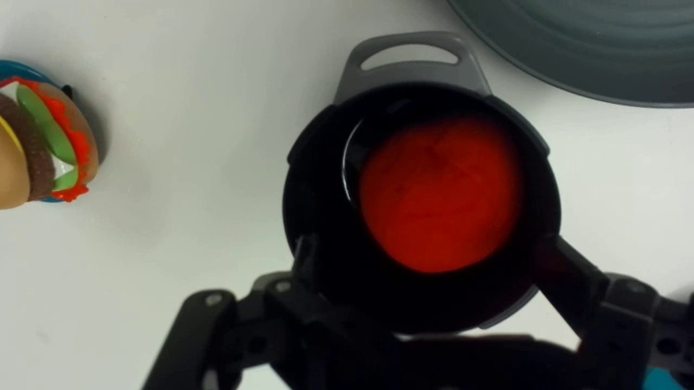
How far does the spot at (522, 204) lie from the point of view of this shot (millimetres)? Tell me briefly.
The spot at (522, 204) is at a depth of 167 millimeters.
Seen from the camera, which is farther off, the spot at (409, 64) or the spot at (105, 337)? Use a full sentence.
Between the spot at (409, 64) and the spot at (105, 337), the greater distance from the camera belongs to the spot at (105, 337).
I want to know how far the spot at (409, 64) is from the spot at (674, 242). Give it in millimetres. Use a full sentence.
The distance separating the spot at (409, 64) and the spot at (674, 242) is roughly 198 millimeters.
